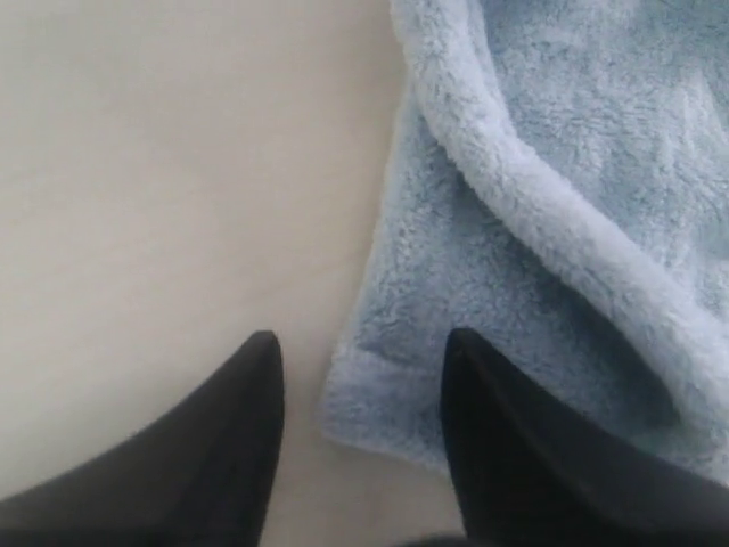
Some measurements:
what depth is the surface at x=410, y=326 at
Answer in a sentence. From the lens, the surface at x=410, y=326 is about 5.1 inches away.
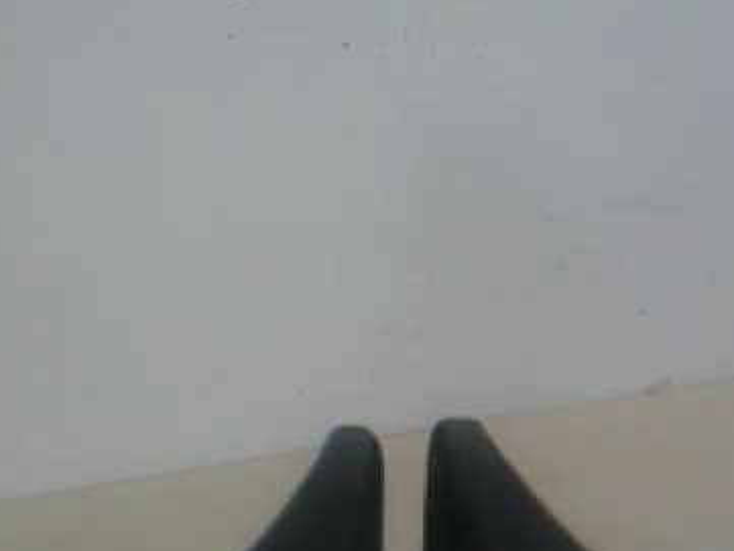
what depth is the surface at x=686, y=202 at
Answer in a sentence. From the lens, the surface at x=686, y=202 is about 27.9 inches away.
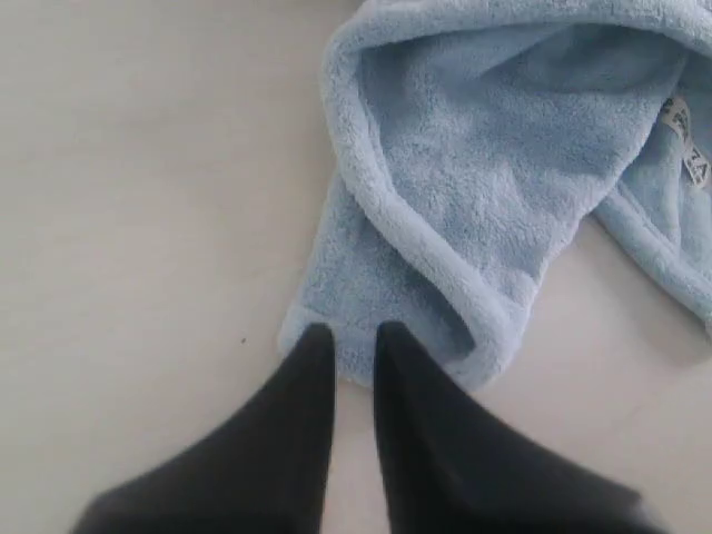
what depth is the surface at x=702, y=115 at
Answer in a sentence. From the lens, the surface at x=702, y=115 is about 12.0 inches away.
